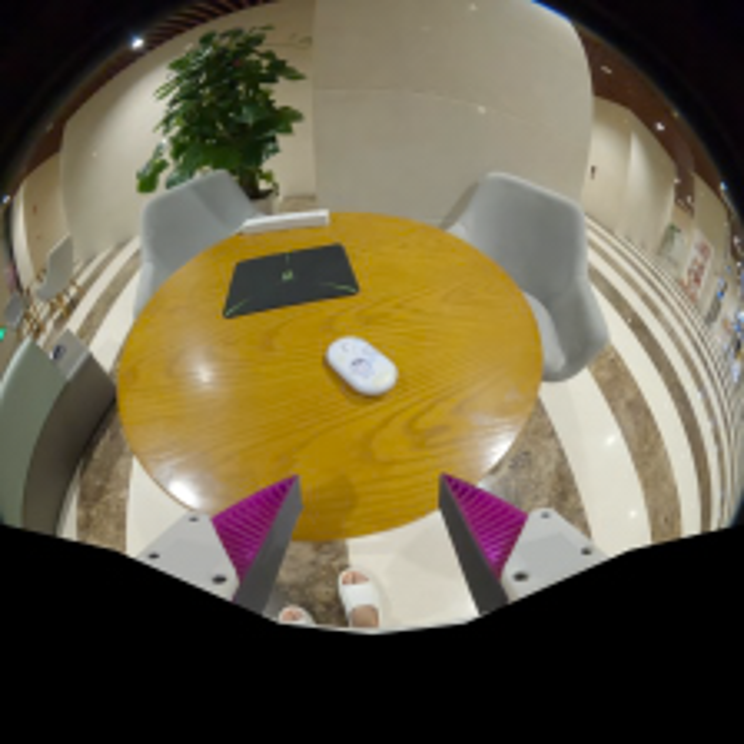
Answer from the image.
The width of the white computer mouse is 56 millimeters.
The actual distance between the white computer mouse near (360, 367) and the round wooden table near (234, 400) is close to 174 millimeters.
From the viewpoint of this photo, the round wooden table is 354 millimeters away.
